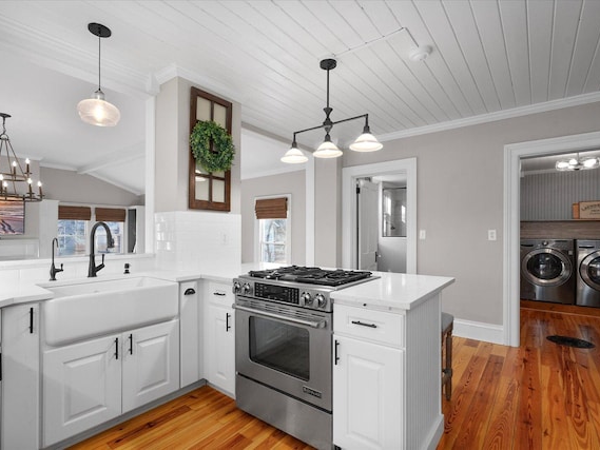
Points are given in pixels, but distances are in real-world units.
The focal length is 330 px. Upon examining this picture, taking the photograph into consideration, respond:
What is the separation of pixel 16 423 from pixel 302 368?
1.37 metres

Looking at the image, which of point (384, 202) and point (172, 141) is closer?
point (172, 141)

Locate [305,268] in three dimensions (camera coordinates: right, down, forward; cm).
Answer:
(4, 32, 242)

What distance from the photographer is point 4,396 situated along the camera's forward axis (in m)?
1.47

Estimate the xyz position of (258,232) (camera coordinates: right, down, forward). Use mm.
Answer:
(-803, 144, 6396)

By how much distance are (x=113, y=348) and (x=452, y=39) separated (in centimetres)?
282

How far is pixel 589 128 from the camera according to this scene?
10.1 ft

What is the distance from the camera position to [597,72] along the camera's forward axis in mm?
2626

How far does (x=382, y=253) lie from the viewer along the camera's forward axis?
6349 millimetres

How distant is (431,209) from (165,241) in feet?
9.57

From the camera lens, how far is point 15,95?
9.10ft

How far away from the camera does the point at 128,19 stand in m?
1.92

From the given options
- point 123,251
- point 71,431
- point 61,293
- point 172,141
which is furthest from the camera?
point 123,251

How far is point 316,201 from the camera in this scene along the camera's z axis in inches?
185

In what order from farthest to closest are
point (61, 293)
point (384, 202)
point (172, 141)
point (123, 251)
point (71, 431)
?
1. point (384, 202)
2. point (123, 251)
3. point (172, 141)
4. point (61, 293)
5. point (71, 431)

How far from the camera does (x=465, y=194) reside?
367 cm

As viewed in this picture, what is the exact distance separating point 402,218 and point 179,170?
5.41 m

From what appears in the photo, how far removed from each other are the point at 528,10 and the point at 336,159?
2718mm

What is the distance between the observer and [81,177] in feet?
13.2

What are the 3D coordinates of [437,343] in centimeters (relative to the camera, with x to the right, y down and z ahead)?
(77, 66, 187)

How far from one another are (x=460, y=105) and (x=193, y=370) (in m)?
3.34

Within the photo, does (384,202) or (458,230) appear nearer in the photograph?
(458,230)
